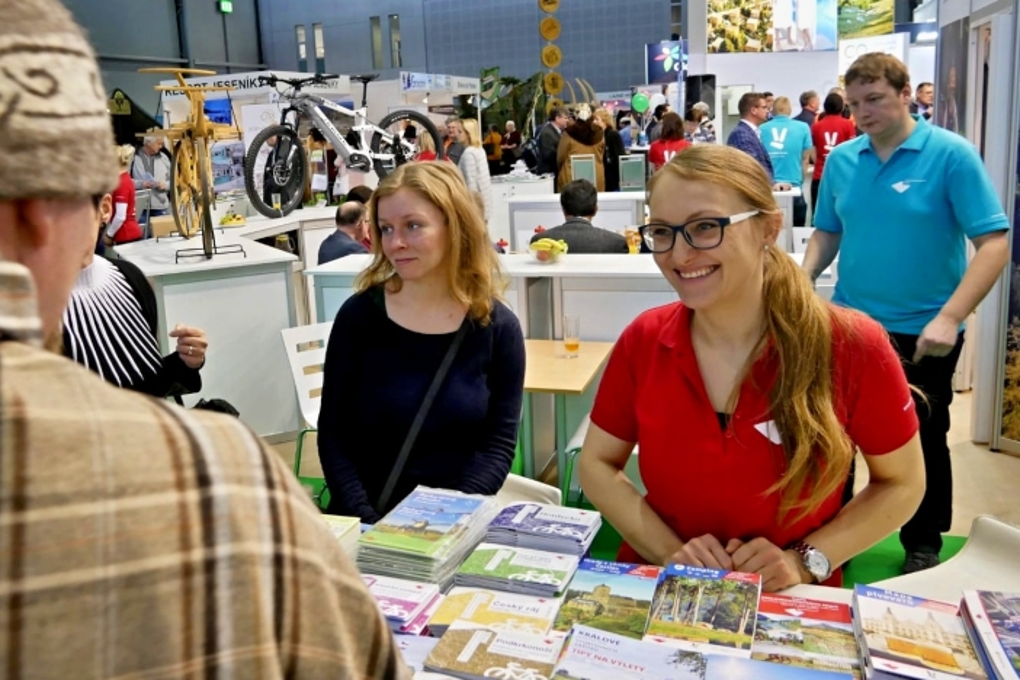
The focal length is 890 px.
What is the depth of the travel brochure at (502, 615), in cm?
133.4
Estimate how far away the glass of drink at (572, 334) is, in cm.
373.2
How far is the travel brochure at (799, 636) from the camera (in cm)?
128.2
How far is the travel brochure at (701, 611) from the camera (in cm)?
130.9
